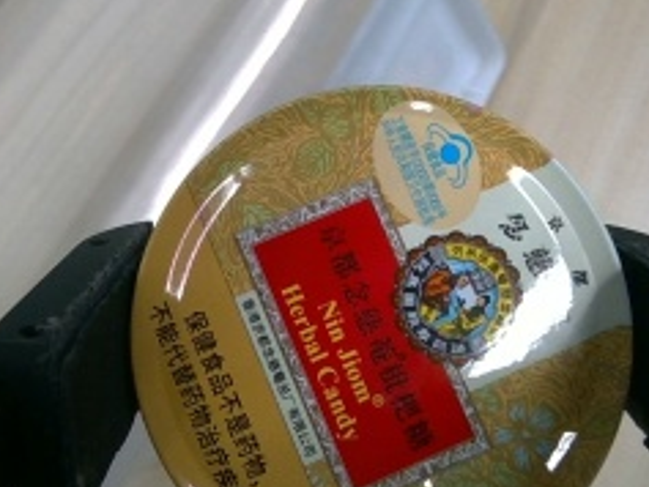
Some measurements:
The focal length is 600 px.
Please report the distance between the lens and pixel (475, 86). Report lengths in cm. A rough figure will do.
It's about 20 centimetres away.

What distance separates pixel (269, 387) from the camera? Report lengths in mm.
Pixel (269, 387) sits about 78 millimetres away.

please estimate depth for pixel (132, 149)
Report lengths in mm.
I'd say 248 millimetres.

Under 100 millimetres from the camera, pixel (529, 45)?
No.

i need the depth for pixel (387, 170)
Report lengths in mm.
The camera is 80 millimetres from pixel (387, 170).

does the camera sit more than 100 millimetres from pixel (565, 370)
No.

